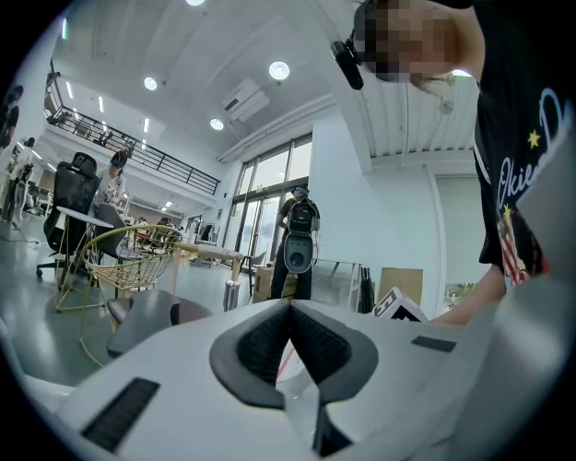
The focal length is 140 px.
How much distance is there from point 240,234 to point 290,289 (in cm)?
289.8

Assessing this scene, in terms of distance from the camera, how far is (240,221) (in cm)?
469.1

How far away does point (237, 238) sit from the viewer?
449.2cm

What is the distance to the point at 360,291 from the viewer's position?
178.2cm

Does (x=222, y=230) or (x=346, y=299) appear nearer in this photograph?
(x=346, y=299)

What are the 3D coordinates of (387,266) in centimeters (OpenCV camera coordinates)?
(148.2, 54.9, 178.3)

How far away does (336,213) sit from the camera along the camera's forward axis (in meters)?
2.433

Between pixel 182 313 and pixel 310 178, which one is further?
pixel 310 178

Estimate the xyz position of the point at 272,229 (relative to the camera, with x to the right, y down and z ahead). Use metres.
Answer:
(-0.426, -0.038, 3.738)

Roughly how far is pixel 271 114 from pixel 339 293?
17.799ft

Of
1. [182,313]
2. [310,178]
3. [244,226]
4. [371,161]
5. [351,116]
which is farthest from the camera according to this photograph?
[244,226]

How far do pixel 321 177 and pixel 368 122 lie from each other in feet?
4.668

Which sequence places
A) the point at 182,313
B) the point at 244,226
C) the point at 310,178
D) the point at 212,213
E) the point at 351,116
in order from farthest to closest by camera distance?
1. the point at 212,213
2. the point at 244,226
3. the point at 310,178
4. the point at 351,116
5. the point at 182,313

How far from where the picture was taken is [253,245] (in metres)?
3.968

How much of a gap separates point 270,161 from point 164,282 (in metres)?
4.562

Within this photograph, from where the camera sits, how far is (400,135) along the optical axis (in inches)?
59.48

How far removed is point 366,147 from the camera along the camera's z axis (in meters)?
1.735

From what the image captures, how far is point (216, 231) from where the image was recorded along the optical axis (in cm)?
474.5

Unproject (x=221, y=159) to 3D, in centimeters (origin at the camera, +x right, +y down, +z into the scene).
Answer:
(-303.9, -327.1, 556.8)

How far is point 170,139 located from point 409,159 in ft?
24.152

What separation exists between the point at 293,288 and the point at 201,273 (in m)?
2.321

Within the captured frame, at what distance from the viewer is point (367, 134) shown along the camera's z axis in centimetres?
169.9

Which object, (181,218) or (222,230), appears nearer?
(222,230)
